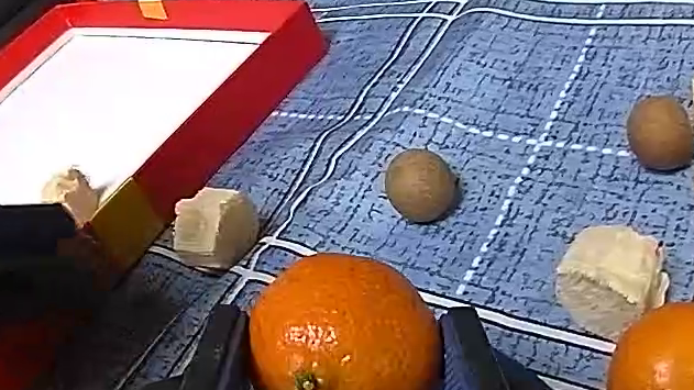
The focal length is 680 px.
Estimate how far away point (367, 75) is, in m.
0.265
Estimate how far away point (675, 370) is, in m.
0.108
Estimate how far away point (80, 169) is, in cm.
28.8
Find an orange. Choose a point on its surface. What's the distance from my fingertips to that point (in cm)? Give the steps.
Where the fingertips would meet: at (343, 335), depth ~ 12.9 cm
Orange: at (342, 338), depth ~ 9.9 cm
Ahead = object depth - fingertip depth = 9.9 - 12.9 = -3.0 cm
Right of the fingertips ~ 0.0 cm
Down from the fingertips ~ -0.8 cm
Total distance = sqrt(ahead**2 + right**2 + down**2) = sqrt((-3.0)**2 + 0.0**2 + (-0.8)**2) = 3.1 cm
